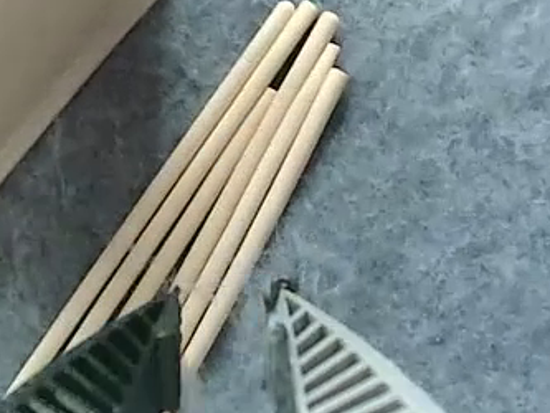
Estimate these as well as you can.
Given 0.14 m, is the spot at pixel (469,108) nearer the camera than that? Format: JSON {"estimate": false}
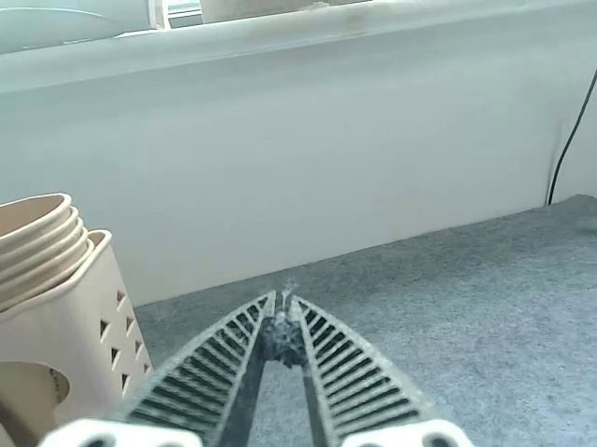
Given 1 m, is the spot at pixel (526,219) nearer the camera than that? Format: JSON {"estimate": true}
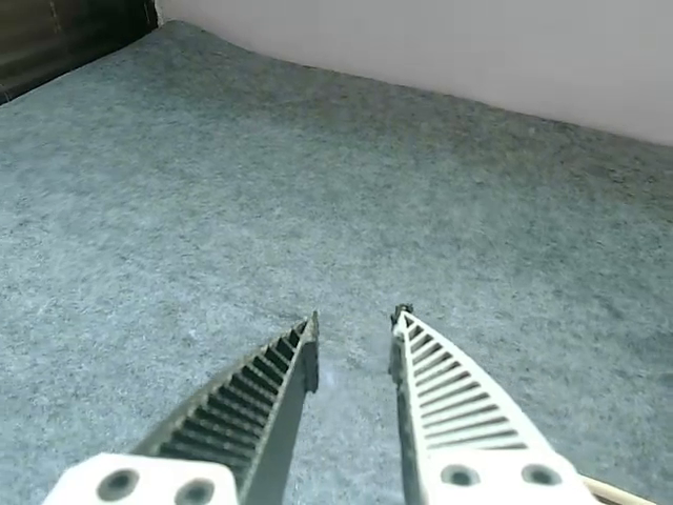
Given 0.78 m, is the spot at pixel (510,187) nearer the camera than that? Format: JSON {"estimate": true}
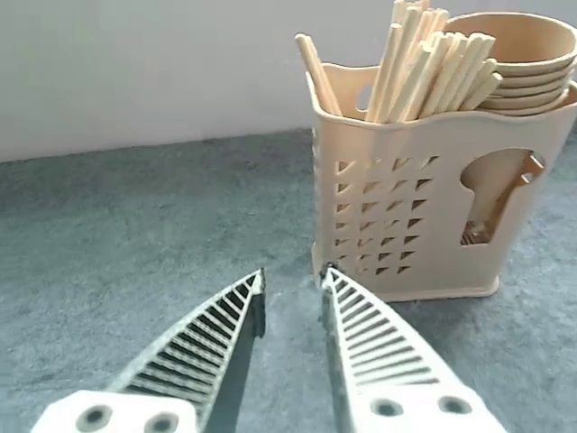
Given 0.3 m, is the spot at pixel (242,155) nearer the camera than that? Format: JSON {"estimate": false}
